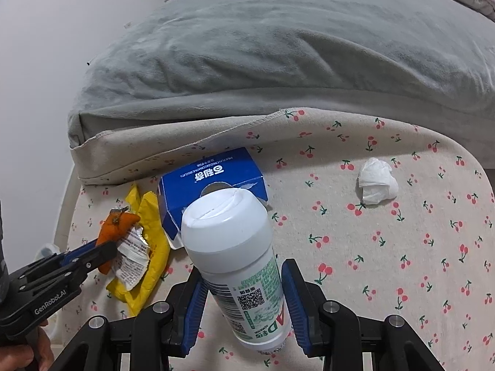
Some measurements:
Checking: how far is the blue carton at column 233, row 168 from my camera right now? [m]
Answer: 0.207 meters or so.
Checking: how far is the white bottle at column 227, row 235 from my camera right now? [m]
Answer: 0.078 meters or so.
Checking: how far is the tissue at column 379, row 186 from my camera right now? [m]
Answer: 0.171 meters or so.
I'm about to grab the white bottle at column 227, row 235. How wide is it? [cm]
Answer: Best guess: 3.1 centimeters.
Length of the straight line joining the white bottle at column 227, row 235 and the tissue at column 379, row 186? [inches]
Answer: Roughly 6.2 inches in a straight line.
